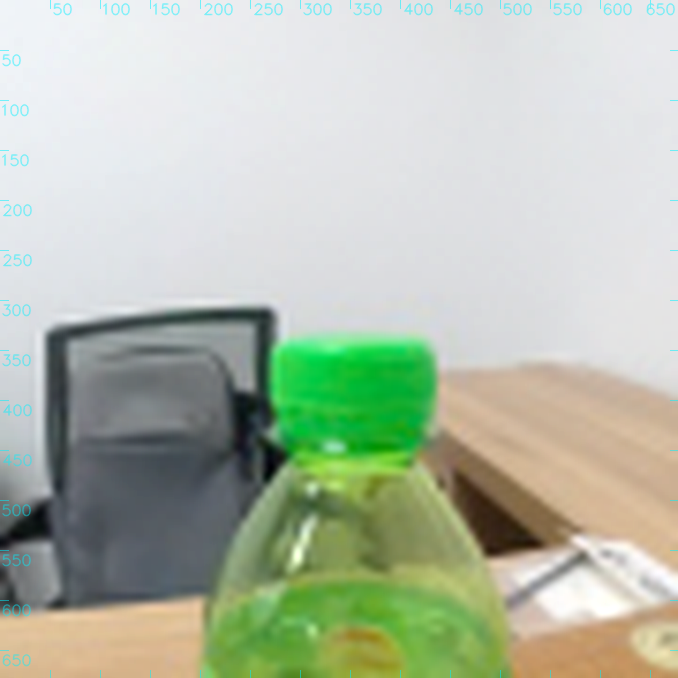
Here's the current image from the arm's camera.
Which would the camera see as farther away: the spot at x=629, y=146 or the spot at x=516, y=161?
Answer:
The spot at x=516, y=161
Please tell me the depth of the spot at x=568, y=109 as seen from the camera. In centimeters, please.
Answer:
Approx. 128 cm
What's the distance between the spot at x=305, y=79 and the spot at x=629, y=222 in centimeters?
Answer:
Approx. 80 cm
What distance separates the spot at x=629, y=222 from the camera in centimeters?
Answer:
Approx. 112 cm
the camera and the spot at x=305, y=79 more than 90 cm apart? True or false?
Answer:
True
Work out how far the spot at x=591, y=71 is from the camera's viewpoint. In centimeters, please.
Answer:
Approx. 118 cm
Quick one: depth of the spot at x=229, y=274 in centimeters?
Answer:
Approx. 148 cm
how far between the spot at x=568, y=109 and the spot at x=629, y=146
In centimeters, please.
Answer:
Approx. 23 cm
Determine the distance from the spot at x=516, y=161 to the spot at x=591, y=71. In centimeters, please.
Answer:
Approx. 36 cm
